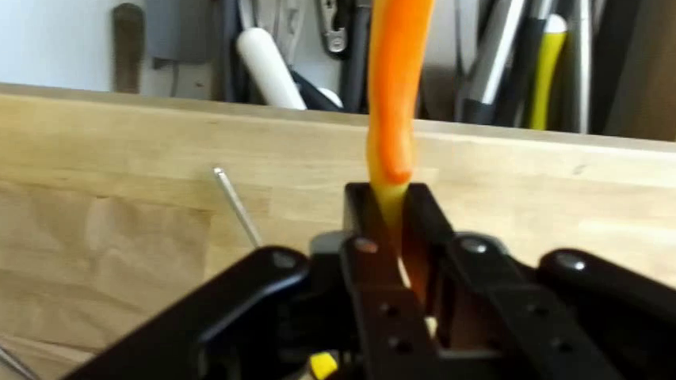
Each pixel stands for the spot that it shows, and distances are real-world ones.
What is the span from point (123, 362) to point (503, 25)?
0.465 m

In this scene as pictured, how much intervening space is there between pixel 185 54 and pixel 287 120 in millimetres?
185

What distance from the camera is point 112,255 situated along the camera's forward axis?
37.9 cm

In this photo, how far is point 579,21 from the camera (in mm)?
505

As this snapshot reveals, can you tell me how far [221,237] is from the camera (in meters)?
0.383

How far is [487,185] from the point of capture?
38.3cm

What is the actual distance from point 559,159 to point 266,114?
0.184 metres

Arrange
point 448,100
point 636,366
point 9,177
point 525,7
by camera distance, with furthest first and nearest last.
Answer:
point 448,100, point 525,7, point 9,177, point 636,366

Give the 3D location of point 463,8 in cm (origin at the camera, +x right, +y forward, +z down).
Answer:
(10.4, 49.6, -15.4)

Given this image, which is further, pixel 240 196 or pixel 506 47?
pixel 506 47

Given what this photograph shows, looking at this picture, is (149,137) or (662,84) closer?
(149,137)

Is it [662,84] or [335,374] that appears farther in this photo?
[662,84]

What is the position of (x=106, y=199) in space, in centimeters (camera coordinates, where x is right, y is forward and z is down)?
(-15.0, 36.4, 0.6)

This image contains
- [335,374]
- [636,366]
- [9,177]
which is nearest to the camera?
[335,374]

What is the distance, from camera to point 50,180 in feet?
1.166

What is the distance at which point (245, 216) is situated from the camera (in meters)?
0.378

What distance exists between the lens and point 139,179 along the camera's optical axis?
1.185 ft

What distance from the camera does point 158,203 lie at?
369mm

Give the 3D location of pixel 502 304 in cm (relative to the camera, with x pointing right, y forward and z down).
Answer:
(2.8, 10.4, 1.9)

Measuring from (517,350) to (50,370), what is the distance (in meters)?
0.408

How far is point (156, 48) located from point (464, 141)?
0.281m

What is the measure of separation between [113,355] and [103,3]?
0.474 m

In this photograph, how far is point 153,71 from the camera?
20.18 inches
